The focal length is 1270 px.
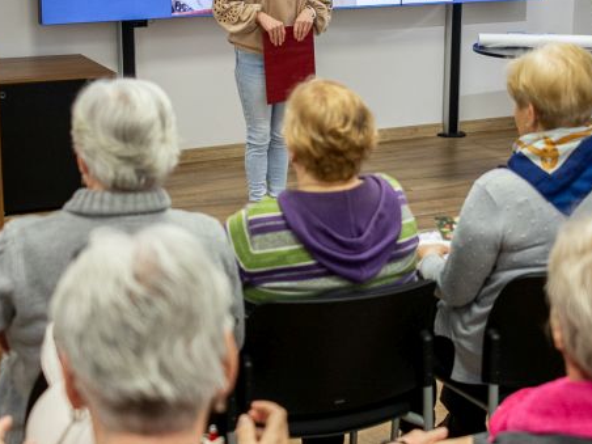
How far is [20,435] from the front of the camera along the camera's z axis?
2.58 metres

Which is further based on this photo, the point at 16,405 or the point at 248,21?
the point at 248,21

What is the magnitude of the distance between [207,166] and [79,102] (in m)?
4.41

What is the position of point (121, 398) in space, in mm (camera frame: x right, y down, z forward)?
(-184, 189, 1410)

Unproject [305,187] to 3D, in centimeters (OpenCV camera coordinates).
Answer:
(2, -7, 270)

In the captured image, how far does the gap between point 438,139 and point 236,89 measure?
1.28m

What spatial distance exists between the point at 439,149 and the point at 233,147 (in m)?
1.16

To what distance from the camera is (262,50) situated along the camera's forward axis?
5581 mm

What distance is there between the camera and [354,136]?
263 centimetres

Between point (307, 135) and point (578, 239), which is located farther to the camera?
point (307, 135)

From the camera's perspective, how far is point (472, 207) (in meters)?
2.78

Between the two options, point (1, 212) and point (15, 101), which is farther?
point (15, 101)

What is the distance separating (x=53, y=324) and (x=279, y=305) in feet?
3.58

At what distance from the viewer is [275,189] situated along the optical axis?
5874mm

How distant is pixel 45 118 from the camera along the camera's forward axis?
5.70 m

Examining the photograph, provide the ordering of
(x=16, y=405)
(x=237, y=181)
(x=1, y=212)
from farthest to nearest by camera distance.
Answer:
(x=237, y=181) > (x=1, y=212) > (x=16, y=405)

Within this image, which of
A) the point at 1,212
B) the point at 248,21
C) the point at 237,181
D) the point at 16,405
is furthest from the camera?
the point at 237,181

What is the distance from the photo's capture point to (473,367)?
2.95 m

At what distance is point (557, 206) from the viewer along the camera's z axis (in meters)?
2.78

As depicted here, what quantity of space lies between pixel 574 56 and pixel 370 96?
436 cm

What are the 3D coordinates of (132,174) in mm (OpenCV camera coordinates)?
(-297, -88, 2416)

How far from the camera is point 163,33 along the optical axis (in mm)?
6600

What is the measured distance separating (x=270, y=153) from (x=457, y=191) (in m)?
1.03
